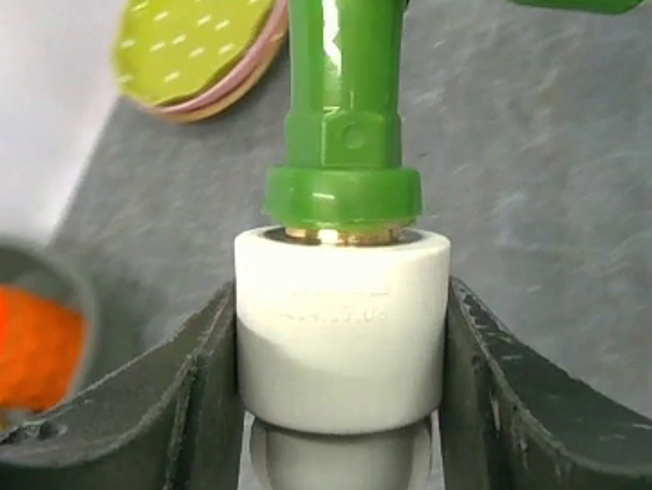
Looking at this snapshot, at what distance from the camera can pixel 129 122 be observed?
67.7 cm

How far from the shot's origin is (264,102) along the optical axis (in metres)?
0.566

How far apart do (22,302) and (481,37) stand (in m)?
0.385

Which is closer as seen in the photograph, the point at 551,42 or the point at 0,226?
the point at 551,42

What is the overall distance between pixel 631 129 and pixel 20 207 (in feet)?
1.850

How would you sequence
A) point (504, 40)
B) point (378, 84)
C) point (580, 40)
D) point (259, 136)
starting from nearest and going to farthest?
1. point (378, 84)
2. point (580, 40)
3. point (504, 40)
4. point (259, 136)

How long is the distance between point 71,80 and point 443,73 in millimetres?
410

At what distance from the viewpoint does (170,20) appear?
0.626 meters

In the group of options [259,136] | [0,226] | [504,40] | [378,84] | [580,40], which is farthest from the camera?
[0,226]

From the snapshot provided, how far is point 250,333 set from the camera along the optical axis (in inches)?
4.69

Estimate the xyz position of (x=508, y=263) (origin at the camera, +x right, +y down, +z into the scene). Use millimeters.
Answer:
(103, 10, 396)

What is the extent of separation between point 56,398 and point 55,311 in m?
0.067

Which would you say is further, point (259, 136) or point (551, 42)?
point (259, 136)

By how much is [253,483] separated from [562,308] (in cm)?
22.4

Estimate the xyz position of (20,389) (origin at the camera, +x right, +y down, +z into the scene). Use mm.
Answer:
(-224, 106, 535)

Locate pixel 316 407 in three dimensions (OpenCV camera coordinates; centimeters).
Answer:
(-0.1, 2.6, 11.4)

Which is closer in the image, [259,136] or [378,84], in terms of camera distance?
[378,84]

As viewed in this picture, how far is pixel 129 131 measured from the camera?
67.2cm

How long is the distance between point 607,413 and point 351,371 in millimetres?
42

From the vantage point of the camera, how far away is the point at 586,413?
83 millimetres

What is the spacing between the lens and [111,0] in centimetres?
71.4

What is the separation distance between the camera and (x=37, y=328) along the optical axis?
53.8 centimetres

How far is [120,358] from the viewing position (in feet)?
1.731
